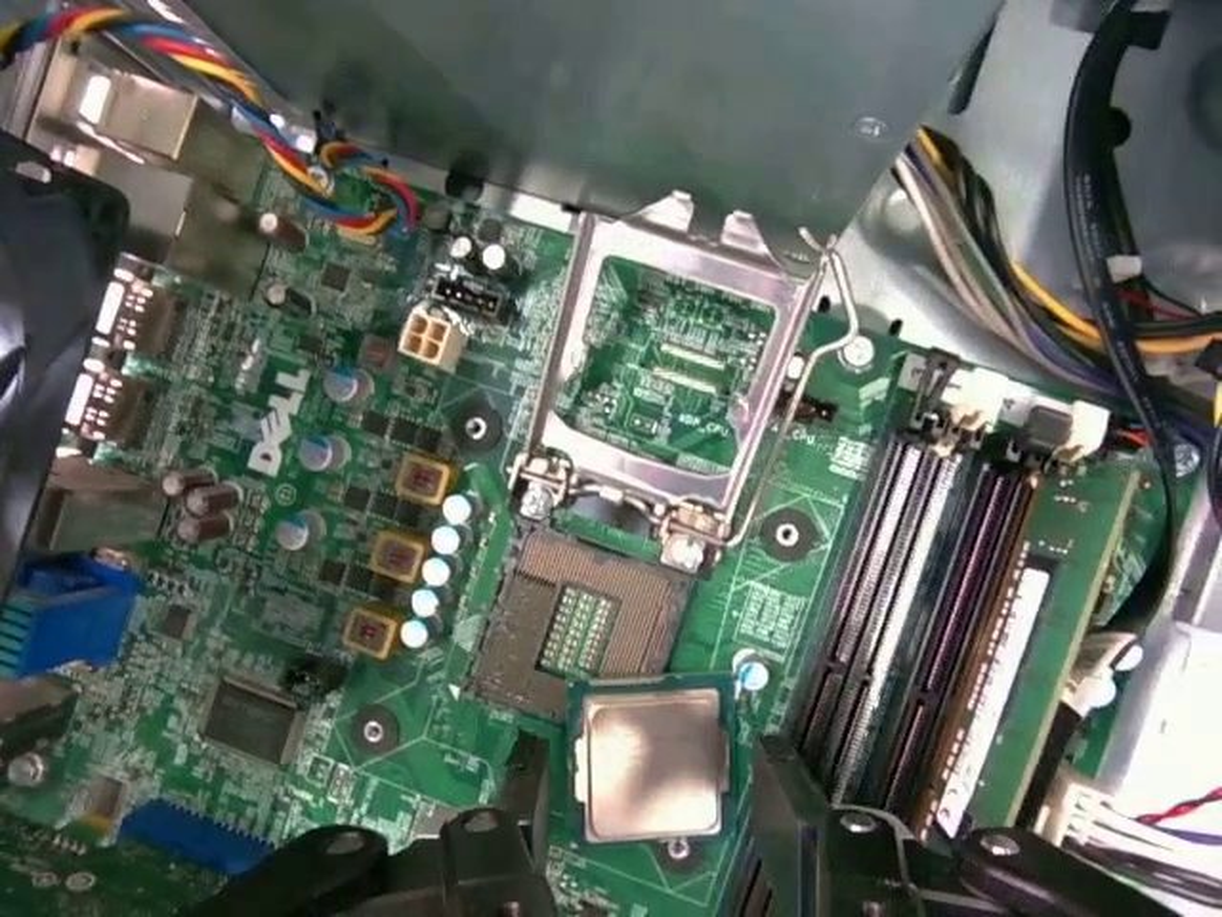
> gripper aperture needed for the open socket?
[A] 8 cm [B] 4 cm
[B] 4 cm
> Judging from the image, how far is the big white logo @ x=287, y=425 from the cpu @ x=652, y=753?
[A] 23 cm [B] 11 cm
[B] 11 cm
